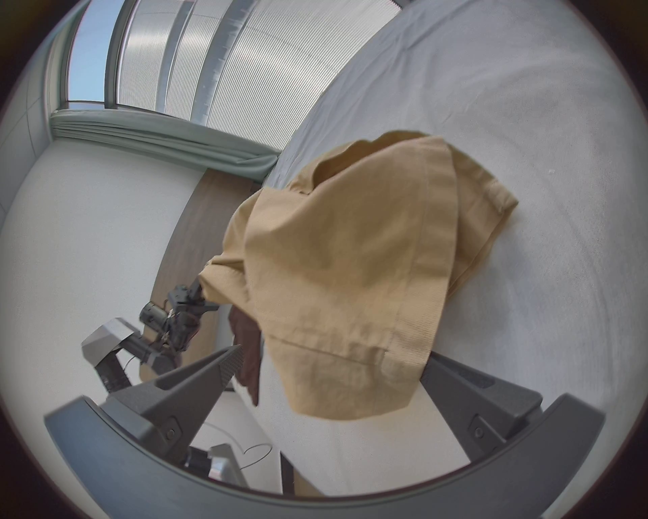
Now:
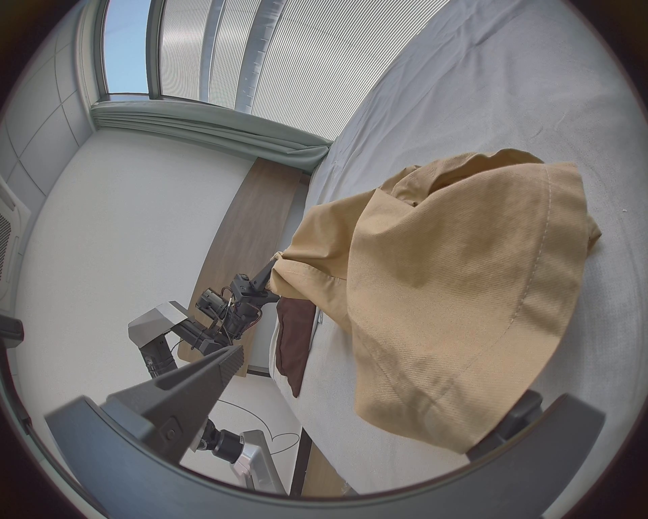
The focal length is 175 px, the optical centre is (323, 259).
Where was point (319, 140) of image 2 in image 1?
[269, 149]
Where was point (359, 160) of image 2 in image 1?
[300, 167]
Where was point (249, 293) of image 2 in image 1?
[185, 302]
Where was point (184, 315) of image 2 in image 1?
[131, 331]
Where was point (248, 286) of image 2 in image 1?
[185, 295]
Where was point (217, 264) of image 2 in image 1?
[169, 279]
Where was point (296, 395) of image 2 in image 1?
[255, 404]
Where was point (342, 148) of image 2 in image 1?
[288, 156]
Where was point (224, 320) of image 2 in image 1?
[168, 333]
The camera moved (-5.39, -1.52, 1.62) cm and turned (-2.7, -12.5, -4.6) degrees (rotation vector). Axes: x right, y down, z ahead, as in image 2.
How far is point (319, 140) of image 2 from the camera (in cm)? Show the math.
Same point in image 1: (269, 149)
Lens distortion: too large to triangulate
Estimated depth ≈ 109.8 cm
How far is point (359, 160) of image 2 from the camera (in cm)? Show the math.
Same point in image 1: (300, 167)
Lens distortion: too large to triangulate
Estimated depth ≈ 52.0 cm
